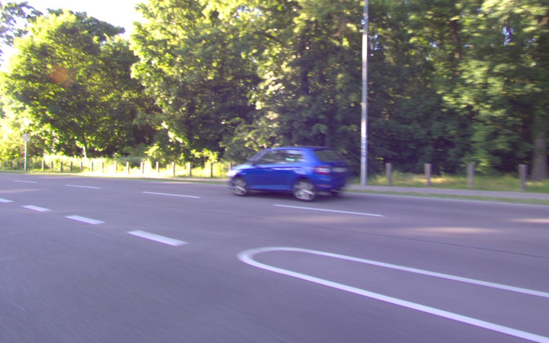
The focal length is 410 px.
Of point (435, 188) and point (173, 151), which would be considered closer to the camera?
point (435, 188)

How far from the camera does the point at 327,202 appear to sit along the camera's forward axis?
10.5 metres

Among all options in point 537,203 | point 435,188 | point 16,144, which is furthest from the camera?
point 16,144

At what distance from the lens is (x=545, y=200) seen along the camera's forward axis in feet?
32.5

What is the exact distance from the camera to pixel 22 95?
1220 inches

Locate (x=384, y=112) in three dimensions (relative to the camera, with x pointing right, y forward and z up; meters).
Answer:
(5.89, 21.35, 3.04)

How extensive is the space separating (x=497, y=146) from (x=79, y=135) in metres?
30.9

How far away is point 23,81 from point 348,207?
31378 mm

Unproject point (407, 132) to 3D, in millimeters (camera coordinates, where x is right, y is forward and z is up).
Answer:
(6397, 19256, 1823)

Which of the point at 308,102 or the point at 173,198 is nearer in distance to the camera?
the point at 173,198

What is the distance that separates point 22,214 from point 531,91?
59.2 feet

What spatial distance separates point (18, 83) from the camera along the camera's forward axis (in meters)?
31.1

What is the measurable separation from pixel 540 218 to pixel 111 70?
37828mm

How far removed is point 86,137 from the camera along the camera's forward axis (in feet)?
116

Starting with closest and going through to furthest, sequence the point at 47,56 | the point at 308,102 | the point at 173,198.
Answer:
the point at 173,198, the point at 308,102, the point at 47,56

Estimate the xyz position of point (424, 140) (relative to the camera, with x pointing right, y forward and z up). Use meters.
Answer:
(7.21, 19.29, 1.47)

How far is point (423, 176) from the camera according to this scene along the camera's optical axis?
18.0 metres

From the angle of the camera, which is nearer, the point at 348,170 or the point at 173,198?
the point at 348,170

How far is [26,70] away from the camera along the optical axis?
104 feet

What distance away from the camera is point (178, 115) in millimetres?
28208

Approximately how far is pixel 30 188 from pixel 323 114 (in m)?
12.9

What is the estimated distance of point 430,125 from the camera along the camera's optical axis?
19.3 metres

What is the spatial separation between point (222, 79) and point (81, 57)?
12.9 metres
